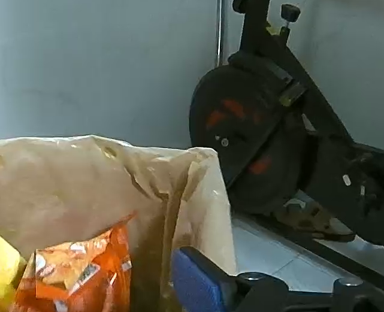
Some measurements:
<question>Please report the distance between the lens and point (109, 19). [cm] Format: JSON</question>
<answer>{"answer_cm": 131.6}</answer>
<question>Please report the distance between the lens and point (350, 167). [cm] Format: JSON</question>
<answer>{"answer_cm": 101.2}</answer>
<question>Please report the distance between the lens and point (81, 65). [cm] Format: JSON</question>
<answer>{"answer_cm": 128.9}</answer>
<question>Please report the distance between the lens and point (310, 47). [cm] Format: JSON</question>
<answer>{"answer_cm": 141.0}</answer>
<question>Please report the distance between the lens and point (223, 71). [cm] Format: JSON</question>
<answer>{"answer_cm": 135.1}</answer>
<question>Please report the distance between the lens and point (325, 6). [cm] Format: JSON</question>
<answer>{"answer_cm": 132.2}</answer>
